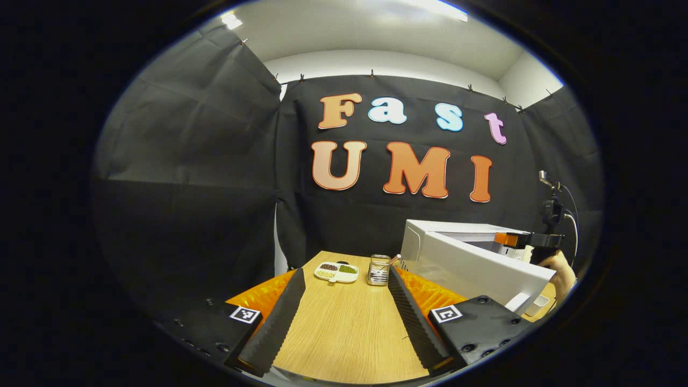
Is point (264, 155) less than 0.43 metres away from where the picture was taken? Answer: No
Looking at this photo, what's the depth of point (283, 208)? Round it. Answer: 1.01 metres
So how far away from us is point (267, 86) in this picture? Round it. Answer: 0.82 metres
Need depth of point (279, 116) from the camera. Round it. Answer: 0.99 metres
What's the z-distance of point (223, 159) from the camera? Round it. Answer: 0.59 metres
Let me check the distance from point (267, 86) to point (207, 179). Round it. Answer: 0.79 metres
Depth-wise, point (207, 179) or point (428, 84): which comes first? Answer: Point (207, 179)
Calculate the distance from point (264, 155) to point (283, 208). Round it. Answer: 0.38 metres
